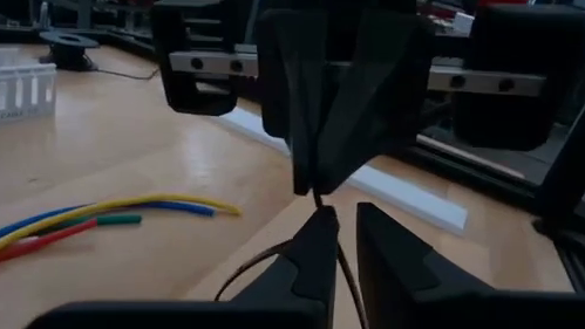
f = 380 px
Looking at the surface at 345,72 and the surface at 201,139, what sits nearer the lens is the surface at 345,72.
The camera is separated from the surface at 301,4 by 16 cm.
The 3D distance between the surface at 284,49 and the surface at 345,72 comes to 3 cm.
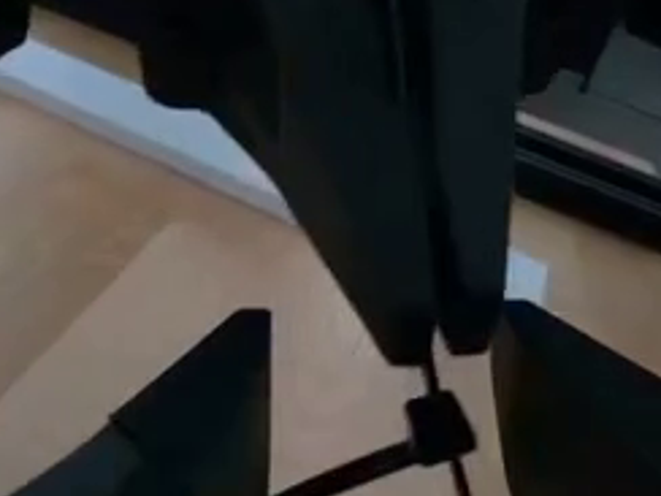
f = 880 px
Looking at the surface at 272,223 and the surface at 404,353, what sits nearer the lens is the surface at 404,353.
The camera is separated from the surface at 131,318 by 27 cm.
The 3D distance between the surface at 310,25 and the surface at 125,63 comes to 37 cm.
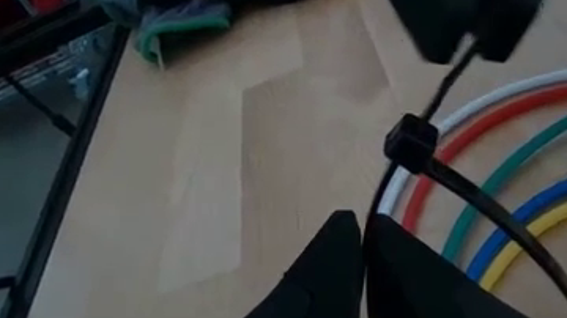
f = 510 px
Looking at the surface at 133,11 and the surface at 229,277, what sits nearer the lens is the surface at 229,277.
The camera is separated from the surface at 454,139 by 22 cm.
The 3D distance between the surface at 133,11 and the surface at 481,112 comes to 33 cm.
